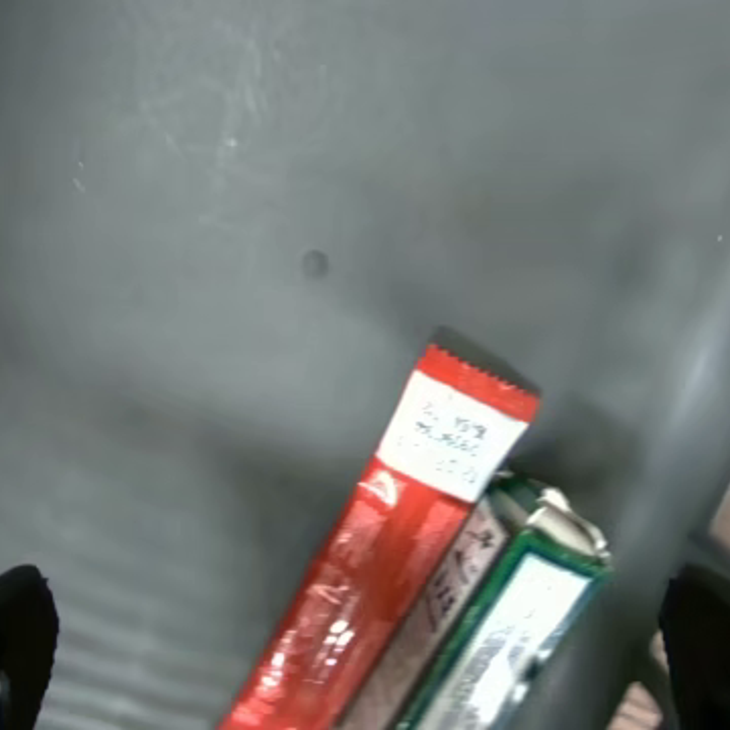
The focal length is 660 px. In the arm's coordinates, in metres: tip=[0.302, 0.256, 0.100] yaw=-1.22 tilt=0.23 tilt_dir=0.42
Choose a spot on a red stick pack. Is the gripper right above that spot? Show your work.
Red stick pack: at (467, 408)
Going straight down, the gripper lands at: (364, 423)
Error right in the image ≈ 0.026 m
Error up in the image ≈ 0.005 m
Image right, in the arm's axes = (cos(yaw), sin(yaw)) = (cos(-1.22), sin(-1.22)) = (0.344, -0.939)
Image up, in the arm's axes = (-sin(yaw), cos(yaw)) = (0.939, 0.344)
Move = error right × image right + error up × image up = 0.026 × (0.344, -0.939) + 0.005 × (0.939, 0.344) = (0.014, -0.023) m
Target = tip + move = (0.302, 0.256) + (0.014, -0.023) = (0.316, 0.233) m
Length of the move = √(0.014² + (-0.023)²) = 0.027 m
Lined up (within 0.02 m)? 0.027 ≥ 0.02, so no
